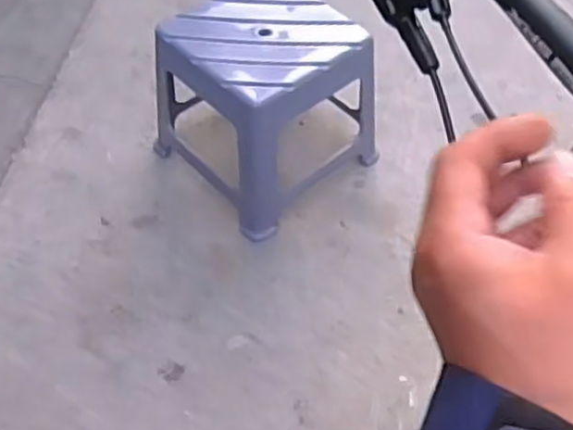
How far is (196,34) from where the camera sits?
1.043 m

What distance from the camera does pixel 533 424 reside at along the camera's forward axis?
26.9 cm

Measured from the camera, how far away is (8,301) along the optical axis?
106.2 cm

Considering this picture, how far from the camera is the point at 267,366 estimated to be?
1.021 meters

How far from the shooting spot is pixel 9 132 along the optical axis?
125.8 centimetres

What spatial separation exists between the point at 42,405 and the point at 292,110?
524 millimetres

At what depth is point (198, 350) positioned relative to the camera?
40.67 inches

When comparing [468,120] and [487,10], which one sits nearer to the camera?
[468,120]

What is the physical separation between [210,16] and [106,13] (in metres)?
0.458

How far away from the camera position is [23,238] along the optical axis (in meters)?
1.122

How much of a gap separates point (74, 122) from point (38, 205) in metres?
0.198

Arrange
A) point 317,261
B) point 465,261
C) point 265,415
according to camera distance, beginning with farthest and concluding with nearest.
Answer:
1. point 317,261
2. point 265,415
3. point 465,261

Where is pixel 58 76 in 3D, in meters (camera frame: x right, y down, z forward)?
(-0.429, -0.263, 1.335)

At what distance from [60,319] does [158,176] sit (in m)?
0.287

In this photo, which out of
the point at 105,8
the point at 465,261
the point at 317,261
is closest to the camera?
the point at 465,261

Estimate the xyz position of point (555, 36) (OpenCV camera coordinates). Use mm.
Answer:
(145, -96, 372)

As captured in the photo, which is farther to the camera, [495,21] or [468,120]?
[495,21]

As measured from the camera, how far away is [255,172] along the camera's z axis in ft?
3.440

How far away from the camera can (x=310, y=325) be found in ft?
3.447

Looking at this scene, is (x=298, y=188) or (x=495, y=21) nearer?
(x=298, y=188)

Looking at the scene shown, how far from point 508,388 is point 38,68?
124.7cm

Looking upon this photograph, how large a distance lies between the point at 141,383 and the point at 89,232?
0.904 ft

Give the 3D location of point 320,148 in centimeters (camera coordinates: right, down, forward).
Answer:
(6.3, -12.1, 128.2)
